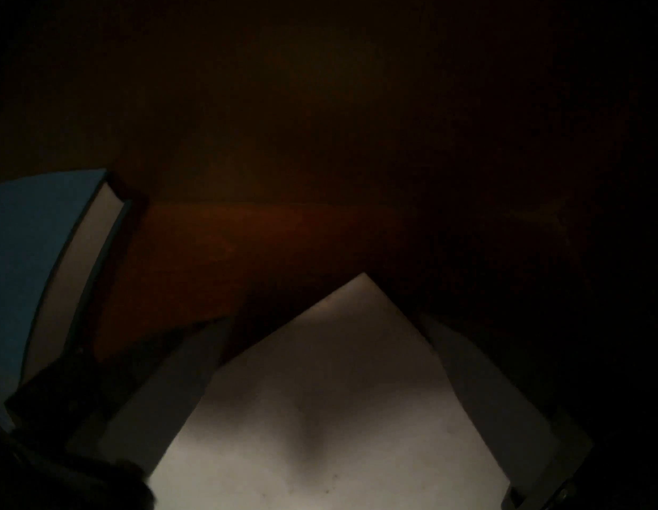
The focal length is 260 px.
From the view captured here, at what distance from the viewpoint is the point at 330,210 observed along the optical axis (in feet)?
0.54

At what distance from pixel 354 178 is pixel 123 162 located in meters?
0.14

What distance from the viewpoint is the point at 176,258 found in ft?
0.47

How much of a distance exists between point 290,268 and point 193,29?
4.77 inches

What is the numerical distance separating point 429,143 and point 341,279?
90 millimetres

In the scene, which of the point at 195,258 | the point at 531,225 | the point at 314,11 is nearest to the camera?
the point at 314,11

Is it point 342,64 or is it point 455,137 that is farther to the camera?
point 455,137

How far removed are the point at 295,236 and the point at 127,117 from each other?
11.3 cm

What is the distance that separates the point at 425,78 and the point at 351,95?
3.5 centimetres

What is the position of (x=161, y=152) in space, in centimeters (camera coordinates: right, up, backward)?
(-9.7, 5.9, -13.7)

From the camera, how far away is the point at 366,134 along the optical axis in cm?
13.3

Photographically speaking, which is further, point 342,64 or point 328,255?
point 328,255

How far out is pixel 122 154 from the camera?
135mm

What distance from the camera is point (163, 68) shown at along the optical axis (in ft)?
0.33

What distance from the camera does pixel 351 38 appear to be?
0.312 ft

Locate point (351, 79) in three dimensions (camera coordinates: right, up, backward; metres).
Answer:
(0.010, 0.080, -0.109)

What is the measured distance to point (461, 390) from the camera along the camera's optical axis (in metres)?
0.08

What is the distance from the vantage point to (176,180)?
15.3 cm

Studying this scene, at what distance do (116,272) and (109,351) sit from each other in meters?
0.05

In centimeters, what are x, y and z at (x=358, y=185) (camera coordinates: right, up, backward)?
(1.9, 4.3, -15.9)

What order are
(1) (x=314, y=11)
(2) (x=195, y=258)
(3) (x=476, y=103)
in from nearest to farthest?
(1) (x=314, y=11), (3) (x=476, y=103), (2) (x=195, y=258)

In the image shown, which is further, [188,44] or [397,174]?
[397,174]

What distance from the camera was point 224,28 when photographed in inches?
3.49
